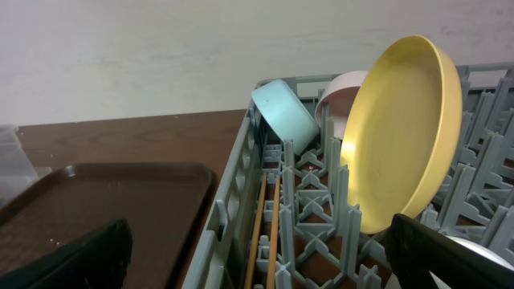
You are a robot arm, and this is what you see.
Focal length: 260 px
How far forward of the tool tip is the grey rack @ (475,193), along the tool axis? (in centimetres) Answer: Estimated 17.7 centimetres.
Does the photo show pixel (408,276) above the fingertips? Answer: No.
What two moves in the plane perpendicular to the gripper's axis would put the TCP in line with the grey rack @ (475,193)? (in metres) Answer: Move the gripper 0.255 metres to the right and 0.106 metres down.
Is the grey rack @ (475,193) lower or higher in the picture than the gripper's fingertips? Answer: The grey rack @ (475,193) is higher in the picture.
